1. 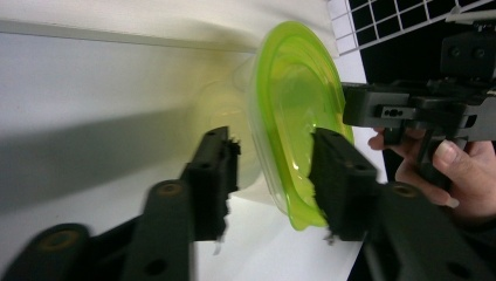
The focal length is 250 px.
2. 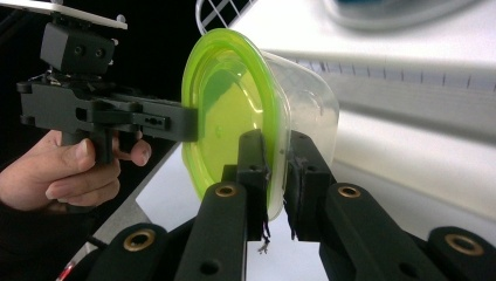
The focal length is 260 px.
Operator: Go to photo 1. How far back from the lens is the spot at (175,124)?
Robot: 136 millimetres
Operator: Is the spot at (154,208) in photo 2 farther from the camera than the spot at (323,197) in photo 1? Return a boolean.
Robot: true
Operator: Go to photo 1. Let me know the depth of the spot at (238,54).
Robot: 186 millimetres
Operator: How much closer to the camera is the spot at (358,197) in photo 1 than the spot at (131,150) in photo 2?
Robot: 145 millimetres
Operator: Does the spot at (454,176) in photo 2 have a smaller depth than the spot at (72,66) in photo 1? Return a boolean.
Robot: false
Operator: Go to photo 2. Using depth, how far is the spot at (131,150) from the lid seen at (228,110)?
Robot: 113 millimetres
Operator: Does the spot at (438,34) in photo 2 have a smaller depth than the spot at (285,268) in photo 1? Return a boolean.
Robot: false
